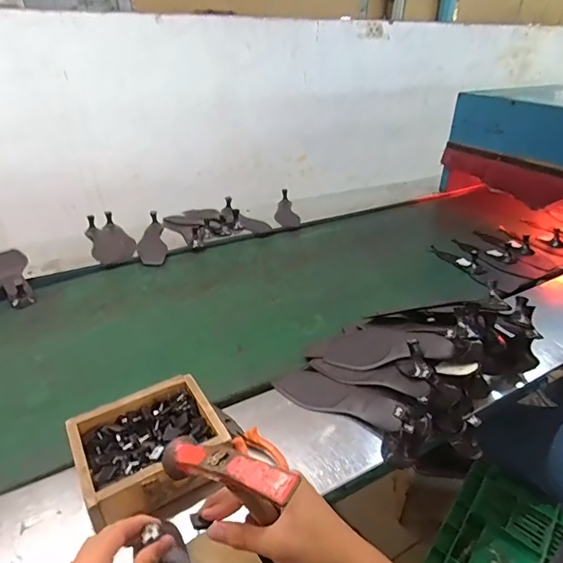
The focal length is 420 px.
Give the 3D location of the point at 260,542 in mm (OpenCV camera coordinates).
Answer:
(-17, 212, 346)

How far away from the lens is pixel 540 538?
73.0 centimetres

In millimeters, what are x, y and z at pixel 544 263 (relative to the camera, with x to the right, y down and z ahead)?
(703, -49, 1136)

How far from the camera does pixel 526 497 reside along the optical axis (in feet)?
2.565

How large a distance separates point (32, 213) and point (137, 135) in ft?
1.791

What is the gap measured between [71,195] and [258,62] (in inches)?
41.69

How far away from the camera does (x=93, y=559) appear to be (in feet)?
1.181

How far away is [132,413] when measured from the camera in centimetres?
60.8

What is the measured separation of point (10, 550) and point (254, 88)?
6.577 ft

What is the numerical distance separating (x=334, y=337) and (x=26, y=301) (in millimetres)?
691

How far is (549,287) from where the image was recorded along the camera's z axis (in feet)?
3.319

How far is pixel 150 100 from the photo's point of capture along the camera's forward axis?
1809 millimetres

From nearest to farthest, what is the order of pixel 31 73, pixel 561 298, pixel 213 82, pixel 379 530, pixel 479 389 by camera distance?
pixel 479 389
pixel 561 298
pixel 379 530
pixel 31 73
pixel 213 82

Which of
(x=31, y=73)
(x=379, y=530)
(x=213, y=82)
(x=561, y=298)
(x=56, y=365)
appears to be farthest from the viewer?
(x=213, y=82)

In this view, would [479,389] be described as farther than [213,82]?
No

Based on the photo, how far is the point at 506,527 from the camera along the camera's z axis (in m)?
0.741

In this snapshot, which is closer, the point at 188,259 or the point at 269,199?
the point at 188,259

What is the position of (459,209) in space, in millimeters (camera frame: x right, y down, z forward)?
(542, -220, 1297)

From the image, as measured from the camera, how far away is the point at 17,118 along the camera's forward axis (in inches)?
64.10

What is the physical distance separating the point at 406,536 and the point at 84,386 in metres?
1.053

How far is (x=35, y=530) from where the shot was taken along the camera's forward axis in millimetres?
506

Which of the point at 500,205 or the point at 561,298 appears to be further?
the point at 500,205

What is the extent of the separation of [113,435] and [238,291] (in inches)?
19.76
